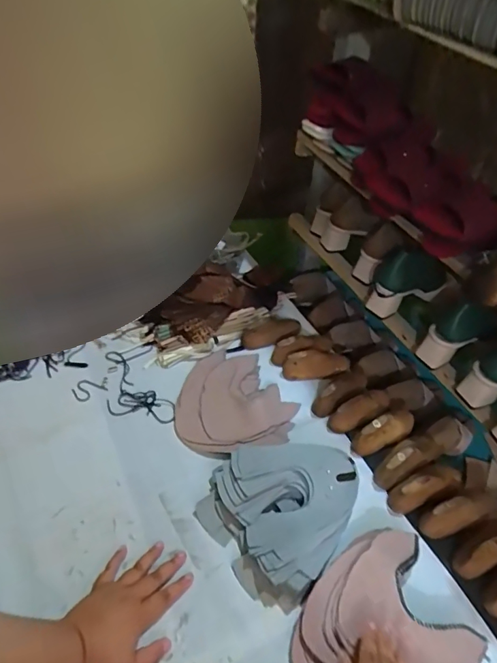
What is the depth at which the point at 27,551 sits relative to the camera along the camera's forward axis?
0.609 m

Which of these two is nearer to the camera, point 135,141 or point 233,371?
point 233,371

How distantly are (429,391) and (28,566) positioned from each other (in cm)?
81.4

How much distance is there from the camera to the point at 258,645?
556 mm

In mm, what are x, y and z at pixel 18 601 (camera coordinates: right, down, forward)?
(-286, 336, 561)

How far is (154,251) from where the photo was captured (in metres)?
1.322

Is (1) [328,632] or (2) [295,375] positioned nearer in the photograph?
(1) [328,632]

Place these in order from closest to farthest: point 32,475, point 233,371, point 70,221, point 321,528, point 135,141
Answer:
point 321,528 → point 32,475 → point 233,371 → point 135,141 → point 70,221

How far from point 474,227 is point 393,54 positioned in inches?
26.88

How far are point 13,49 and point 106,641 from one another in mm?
675

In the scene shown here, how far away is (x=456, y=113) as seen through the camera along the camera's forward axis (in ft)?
3.084

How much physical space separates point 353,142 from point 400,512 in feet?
2.058

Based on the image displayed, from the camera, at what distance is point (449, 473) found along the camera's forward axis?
724mm

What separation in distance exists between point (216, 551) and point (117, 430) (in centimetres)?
26.4

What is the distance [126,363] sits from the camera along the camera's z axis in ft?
2.812

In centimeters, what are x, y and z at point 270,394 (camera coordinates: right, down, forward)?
(4.1, 11.5, 81.4)

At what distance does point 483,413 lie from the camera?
71.3 cm

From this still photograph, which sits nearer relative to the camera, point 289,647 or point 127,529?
point 289,647

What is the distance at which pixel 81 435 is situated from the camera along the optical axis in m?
0.748

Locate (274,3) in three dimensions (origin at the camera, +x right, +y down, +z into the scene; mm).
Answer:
(52, -654, 870)

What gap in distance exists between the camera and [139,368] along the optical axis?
855 mm

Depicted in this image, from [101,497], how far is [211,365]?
30.6cm

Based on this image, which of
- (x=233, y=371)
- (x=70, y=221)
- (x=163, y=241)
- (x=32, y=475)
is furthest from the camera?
(x=163, y=241)
